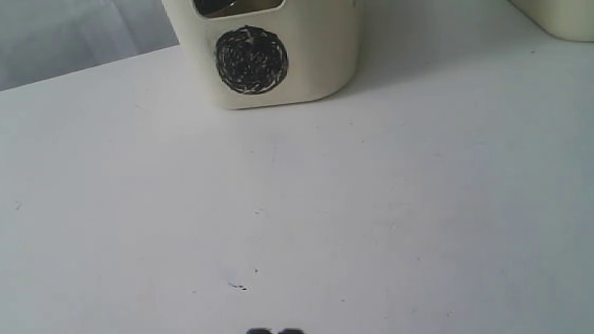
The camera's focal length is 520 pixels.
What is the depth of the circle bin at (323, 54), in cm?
47.4
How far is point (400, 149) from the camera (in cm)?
39.9
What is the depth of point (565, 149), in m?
0.354
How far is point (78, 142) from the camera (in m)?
0.541
